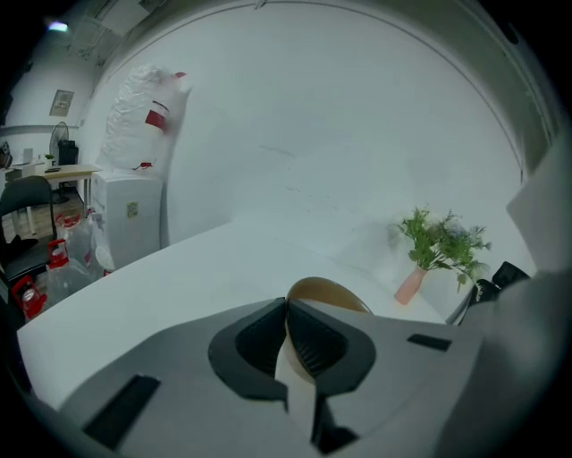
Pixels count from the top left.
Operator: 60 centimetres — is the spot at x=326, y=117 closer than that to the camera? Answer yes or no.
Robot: Yes.
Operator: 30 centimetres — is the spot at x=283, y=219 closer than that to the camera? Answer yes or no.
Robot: No.
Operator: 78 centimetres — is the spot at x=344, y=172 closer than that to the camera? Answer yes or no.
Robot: Yes.
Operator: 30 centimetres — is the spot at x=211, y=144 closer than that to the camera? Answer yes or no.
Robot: No.
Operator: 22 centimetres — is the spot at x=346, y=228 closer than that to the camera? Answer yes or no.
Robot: No.
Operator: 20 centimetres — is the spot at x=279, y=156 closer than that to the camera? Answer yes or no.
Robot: No.
